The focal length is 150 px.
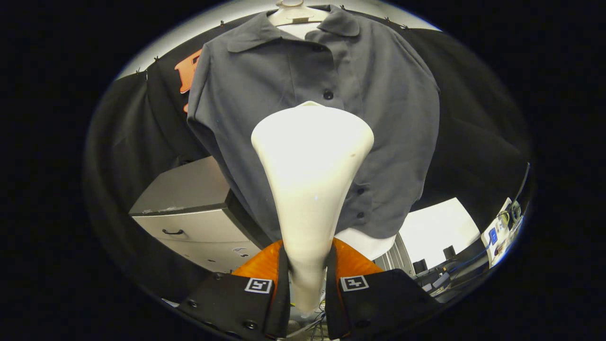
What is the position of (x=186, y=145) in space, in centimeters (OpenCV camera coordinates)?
(-96.9, -25.2, 91.5)

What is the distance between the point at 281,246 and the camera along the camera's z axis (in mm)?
111

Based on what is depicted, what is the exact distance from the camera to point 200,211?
25.8 centimetres

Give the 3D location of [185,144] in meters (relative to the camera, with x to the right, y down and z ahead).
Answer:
(-0.977, -0.264, 0.903)

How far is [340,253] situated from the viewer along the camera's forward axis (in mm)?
98

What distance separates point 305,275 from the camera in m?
0.096

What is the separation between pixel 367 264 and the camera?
0.079m

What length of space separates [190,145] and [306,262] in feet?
4.245

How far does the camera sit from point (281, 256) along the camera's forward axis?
9.6 centimetres

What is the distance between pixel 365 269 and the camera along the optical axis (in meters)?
0.073

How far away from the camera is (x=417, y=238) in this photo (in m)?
0.524

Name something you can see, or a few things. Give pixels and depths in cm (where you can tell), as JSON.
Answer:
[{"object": "grey short-sleeved shirt", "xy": [378, 118]}, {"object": "white garment steamer", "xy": [309, 171]}, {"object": "pale hanger", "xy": [296, 16]}, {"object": "grey cabinet", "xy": [189, 208], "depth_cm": 25.8}]
